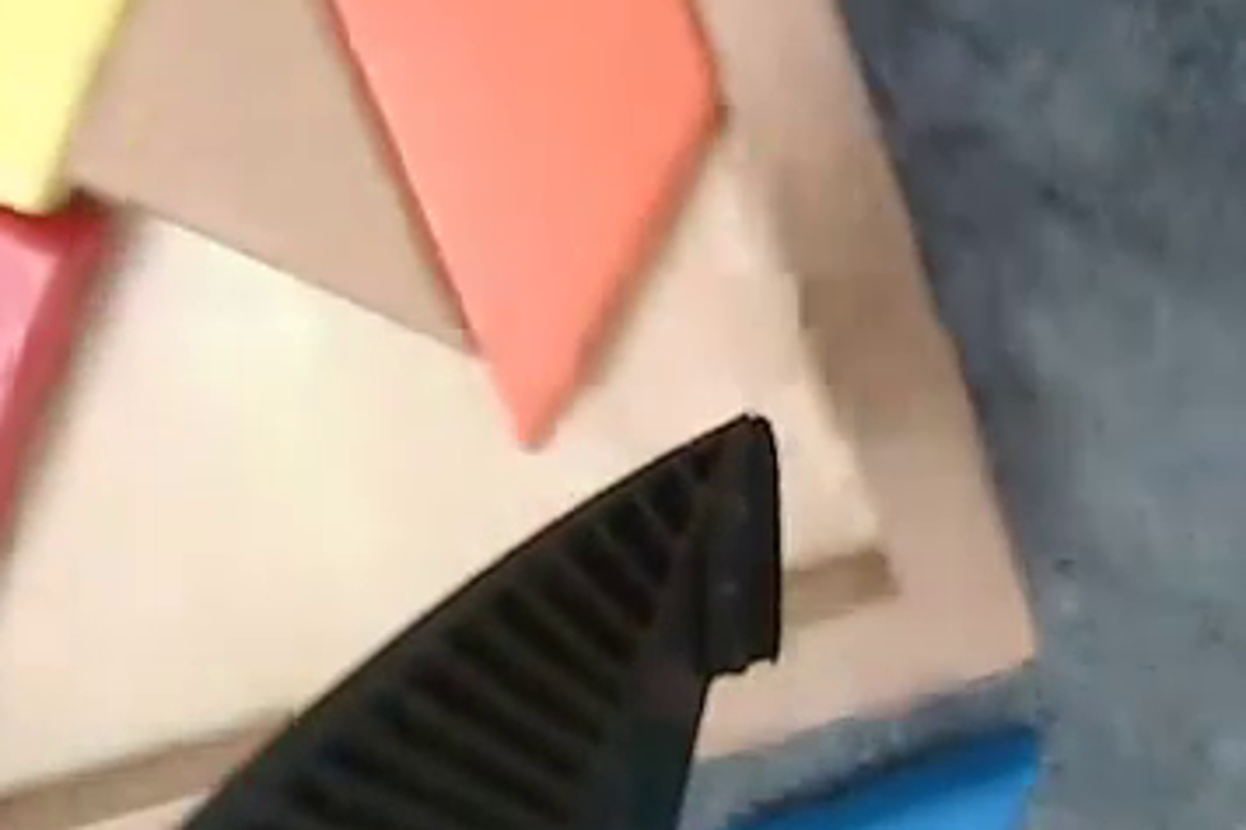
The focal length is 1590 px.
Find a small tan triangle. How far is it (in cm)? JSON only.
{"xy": [229, 127], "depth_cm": 12.9}
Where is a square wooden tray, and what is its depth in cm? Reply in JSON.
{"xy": [789, 302], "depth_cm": 13.7}
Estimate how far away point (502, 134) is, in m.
0.130
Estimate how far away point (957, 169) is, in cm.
13.2
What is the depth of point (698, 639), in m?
0.112
